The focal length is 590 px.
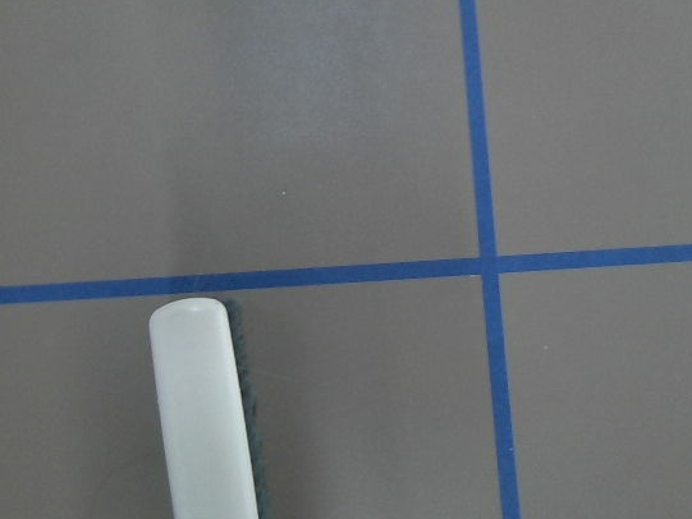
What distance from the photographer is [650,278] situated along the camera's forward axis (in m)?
0.341

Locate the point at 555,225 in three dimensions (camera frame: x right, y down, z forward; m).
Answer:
(0.121, -0.020, 0.343)

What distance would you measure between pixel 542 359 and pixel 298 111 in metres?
0.200

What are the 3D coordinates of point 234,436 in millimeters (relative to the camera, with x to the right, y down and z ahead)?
(-53, 84, 280)

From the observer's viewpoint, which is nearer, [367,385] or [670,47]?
[367,385]

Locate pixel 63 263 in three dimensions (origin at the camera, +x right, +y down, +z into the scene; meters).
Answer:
(-0.161, 0.003, 0.335)

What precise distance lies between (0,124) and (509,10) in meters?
0.308

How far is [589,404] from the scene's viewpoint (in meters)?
0.332

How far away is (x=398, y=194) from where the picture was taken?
1.125ft

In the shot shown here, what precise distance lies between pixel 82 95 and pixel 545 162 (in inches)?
10.80

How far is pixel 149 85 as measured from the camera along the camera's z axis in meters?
0.347

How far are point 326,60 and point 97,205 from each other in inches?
6.22

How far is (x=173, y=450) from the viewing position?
0.276 meters

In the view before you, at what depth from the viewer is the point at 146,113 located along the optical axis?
0.345 meters

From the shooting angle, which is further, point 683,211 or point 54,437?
point 683,211

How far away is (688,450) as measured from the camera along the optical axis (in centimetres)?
33.0

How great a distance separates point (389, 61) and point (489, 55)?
60mm

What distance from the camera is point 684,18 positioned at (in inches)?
14.09

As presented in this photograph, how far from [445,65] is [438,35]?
2.0cm

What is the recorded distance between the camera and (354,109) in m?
0.348
